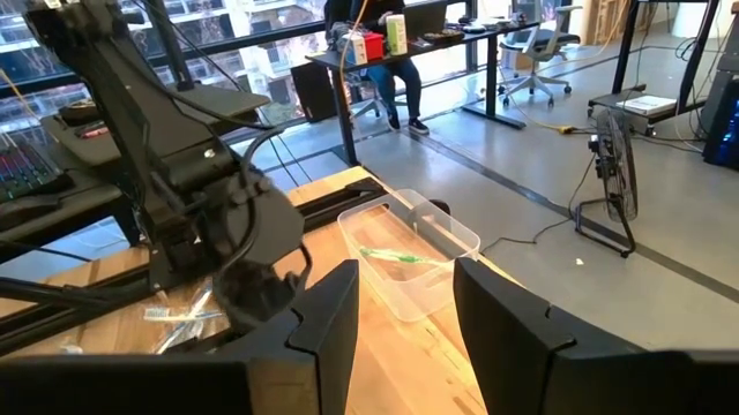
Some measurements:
| sensor-to-spot at pixel (398,100) distance (m) | 3.54 |
| farthest of the spot at pixel (489,211) and the spot at pixel (314,302) | spot at pixel (489,211) |
| dist the spot at pixel (382,135) to the spot at pixel (424,31) (m) | 1.00 |
| depth to the spot at pixel (382,135) (m) | 3.32 |
| line length the spot at pixel (314,302) to the spot at pixel (543,152) (m) | 2.90 |
| the spot at pixel (620,126) depth estimate (m) | 1.69 |
